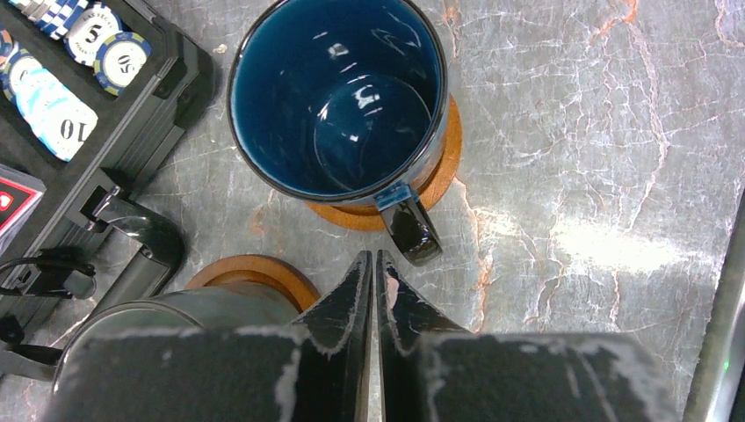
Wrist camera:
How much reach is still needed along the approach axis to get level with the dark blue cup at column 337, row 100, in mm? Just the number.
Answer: 99
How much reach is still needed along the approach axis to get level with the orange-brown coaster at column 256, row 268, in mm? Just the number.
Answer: 44
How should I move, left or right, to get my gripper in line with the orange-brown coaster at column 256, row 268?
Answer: left
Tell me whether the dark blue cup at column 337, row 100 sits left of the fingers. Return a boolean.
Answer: True
